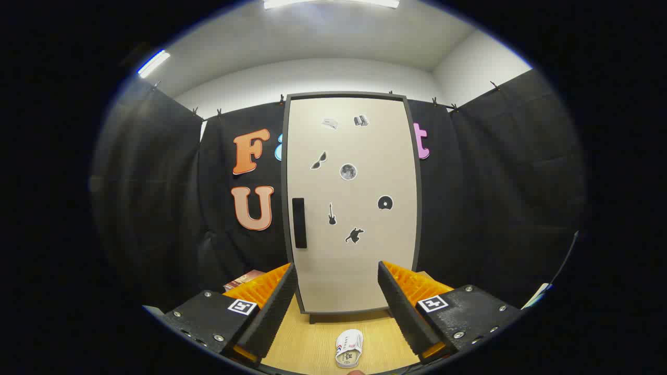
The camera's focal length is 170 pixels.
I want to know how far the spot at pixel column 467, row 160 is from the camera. 103.3 centimetres
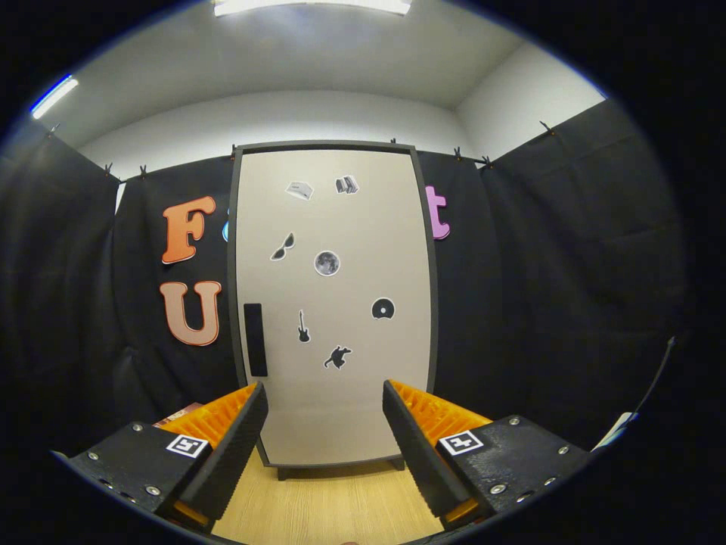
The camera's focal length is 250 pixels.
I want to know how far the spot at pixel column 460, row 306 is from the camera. 126.3 centimetres
